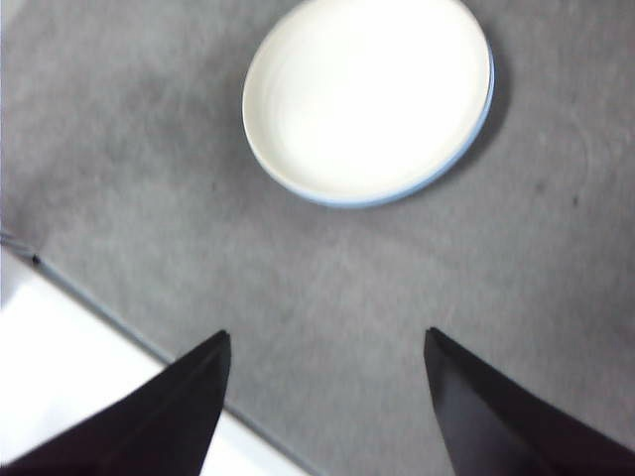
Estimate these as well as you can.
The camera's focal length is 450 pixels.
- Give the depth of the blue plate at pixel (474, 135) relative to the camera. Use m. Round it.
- 0.32m
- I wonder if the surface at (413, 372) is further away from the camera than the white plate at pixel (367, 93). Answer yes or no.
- no
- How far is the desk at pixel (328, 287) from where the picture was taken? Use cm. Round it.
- 35cm
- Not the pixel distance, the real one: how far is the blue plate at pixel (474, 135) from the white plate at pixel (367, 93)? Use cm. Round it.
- 11cm
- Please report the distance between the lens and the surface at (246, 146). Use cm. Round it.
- 43cm
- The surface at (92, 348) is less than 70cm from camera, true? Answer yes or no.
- yes
